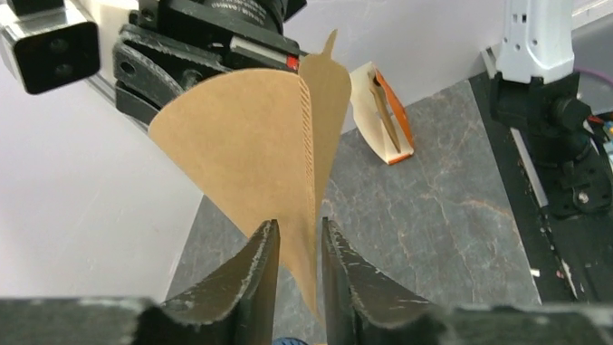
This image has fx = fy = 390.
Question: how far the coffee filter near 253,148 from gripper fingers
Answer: 3.6 cm

